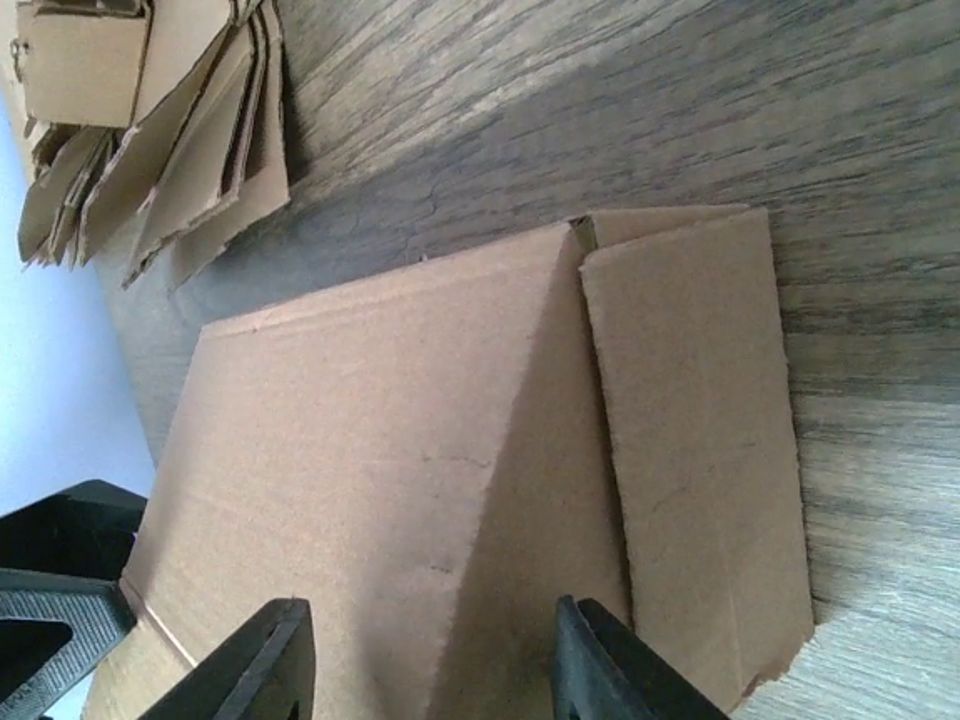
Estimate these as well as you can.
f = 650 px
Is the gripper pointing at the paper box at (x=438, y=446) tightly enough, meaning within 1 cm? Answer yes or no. No.
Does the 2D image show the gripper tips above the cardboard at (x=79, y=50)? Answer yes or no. No.
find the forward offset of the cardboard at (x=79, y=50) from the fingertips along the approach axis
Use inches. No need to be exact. Approx. 11 in.
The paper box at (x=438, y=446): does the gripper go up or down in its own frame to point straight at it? Up.
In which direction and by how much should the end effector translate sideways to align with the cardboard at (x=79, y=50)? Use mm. 168 mm to the left.
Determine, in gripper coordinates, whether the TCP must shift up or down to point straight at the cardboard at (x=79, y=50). Up.
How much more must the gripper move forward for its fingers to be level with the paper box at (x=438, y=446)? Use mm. Approx. 15 mm.
